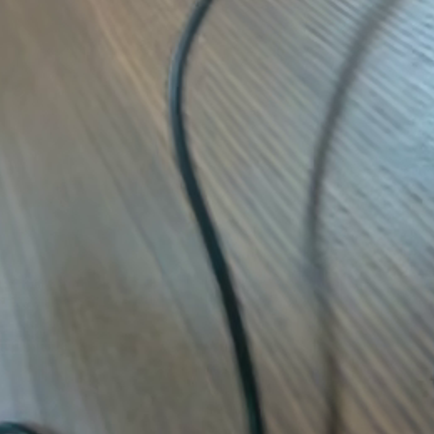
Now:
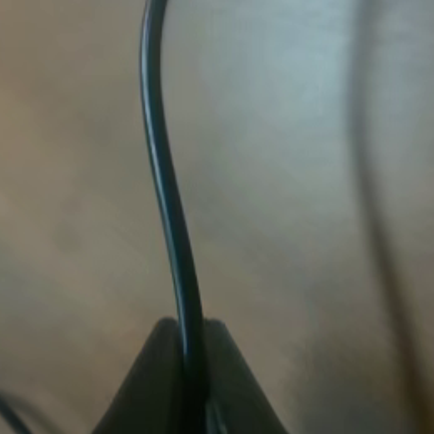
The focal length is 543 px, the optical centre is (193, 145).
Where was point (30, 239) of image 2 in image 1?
[265, 264]
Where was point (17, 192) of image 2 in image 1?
[260, 199]
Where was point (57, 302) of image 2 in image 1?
[287, 360]
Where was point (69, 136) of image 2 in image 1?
[367, 159]
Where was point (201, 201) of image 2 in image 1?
out of view
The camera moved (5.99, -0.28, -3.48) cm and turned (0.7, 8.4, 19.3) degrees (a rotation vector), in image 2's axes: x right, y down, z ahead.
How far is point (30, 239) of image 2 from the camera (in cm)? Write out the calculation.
Same point in image 1: (265, 264)
Lens distortion: small
Corrected for the turn = (265, 264) rotated by (-0.7, -8.4, -19.3) degrees = (222, 252)
Parallax in x = 222 - 30 = 192 px
Pixels from centre = 222 - 193 = 29 px
Depth = (focal length * move right - pixels from centre * move ahead) / parallax = (543 * 5.99 - 29 * (-3.48)) / 192 = (3252.57 - (-100.92)) / 192 = 3353.49 / 192 = 17.5 cm
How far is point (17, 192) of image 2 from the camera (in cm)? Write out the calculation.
Same point in image 1: (260, 199)
Lens distortion: small
Corrected for the turn = (260, 199) rotated by (-0.7, -8.4, -19.3) degrees = (197, 193)
Parallax in x = 197 - 17 = 180 px
Pixels from centre = 197 - 193 = 4 px
Depth = (focal length * move right - pixels from centre * move ahead) / parallax = (543 * 5.99 - 4 * (-3.48)) / 180 = (3252.57 - (-13.92)) / 180 = 3266.49 / 180 = 18.1 cm
